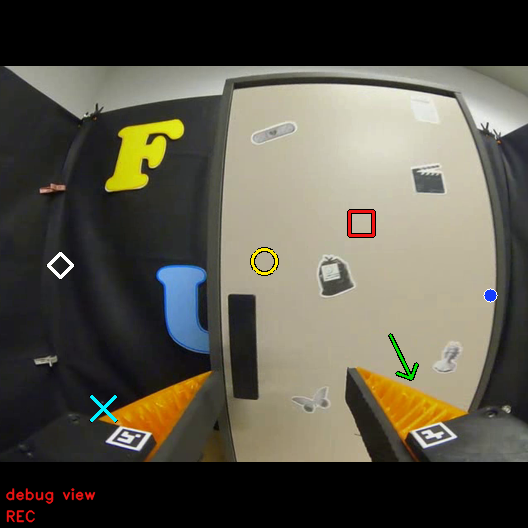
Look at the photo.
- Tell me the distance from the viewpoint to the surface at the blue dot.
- ~264mm
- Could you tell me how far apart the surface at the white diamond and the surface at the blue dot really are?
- ~1098mm
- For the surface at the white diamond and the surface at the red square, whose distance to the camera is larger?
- the surface at the white diamond
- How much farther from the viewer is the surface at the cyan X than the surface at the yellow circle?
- ~427mm
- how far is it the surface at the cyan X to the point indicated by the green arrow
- ~1031mm
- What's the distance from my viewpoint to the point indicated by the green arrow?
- ~286mm
